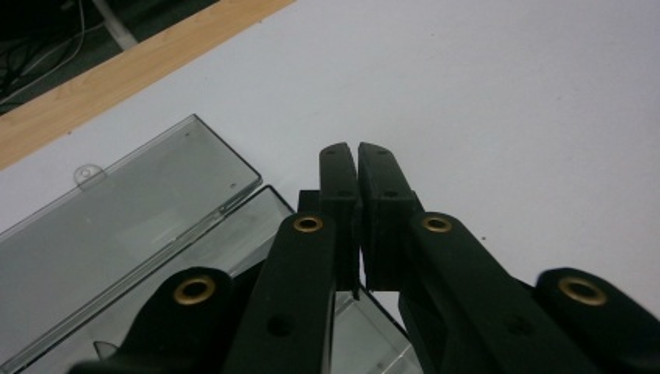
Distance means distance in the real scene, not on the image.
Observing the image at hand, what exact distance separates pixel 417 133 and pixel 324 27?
157 mm

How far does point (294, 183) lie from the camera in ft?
0.80

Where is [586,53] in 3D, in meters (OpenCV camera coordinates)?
(0.218, -0.114, 0.285)

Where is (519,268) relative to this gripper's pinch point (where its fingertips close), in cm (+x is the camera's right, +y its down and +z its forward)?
(10.8, 5.3, 9.3)

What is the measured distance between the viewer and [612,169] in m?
0.23

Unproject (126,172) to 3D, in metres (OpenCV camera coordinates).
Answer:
(-0.158, -0.012, 0.261)

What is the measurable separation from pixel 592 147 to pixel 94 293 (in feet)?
1.16

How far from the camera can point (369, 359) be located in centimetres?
18.1

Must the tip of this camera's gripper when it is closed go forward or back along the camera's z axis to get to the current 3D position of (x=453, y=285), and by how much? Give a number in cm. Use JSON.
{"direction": "back", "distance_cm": 4.8}

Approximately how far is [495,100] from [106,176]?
0.31m

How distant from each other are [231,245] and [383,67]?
0.653 feet

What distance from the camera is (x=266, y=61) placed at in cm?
31.5

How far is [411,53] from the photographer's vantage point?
30.4 centimetres

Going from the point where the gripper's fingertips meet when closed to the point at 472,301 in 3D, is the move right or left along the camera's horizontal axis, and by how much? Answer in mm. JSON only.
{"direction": "right", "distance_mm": 19}

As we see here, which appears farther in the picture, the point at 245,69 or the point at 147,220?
the point at 245,69

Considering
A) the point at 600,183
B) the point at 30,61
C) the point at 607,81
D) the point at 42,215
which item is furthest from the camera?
the point at 30,61

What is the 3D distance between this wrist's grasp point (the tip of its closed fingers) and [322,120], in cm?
17.2

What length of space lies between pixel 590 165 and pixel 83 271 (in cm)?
35.1

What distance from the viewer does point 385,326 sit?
0.19 m

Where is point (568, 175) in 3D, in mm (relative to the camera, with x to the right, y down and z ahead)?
(163, -8, 229)

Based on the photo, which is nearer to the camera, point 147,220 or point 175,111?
point 147,220

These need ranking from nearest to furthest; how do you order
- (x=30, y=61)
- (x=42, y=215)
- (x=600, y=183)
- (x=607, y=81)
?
(x=600, y=183), (x=42, y=215), (x=607, y=81), (x=30, y=61)

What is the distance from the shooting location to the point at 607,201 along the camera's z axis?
21.7cm

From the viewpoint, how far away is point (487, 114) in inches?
10.29

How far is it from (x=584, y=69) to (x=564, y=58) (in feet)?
0.06

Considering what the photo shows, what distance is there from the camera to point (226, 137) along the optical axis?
0.27 meters

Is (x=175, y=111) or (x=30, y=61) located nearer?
(x=175, y=111)
